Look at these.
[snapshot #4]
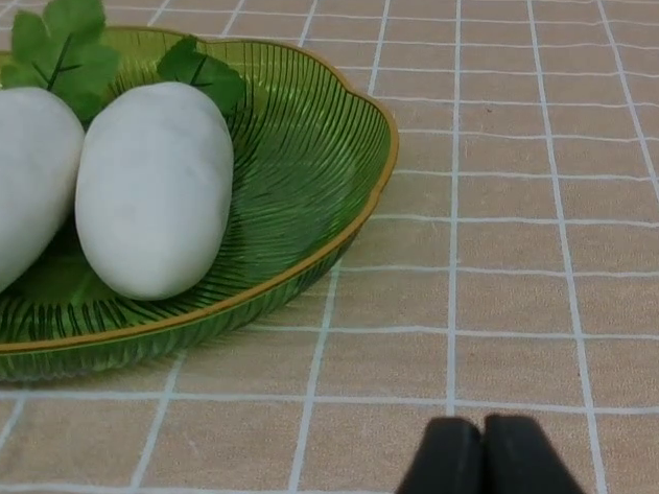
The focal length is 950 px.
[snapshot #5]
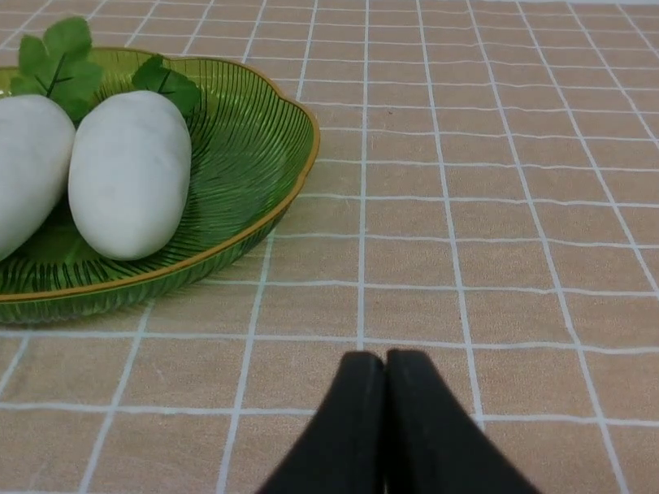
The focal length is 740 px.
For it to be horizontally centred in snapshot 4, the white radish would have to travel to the right.
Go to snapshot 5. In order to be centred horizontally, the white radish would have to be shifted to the right.
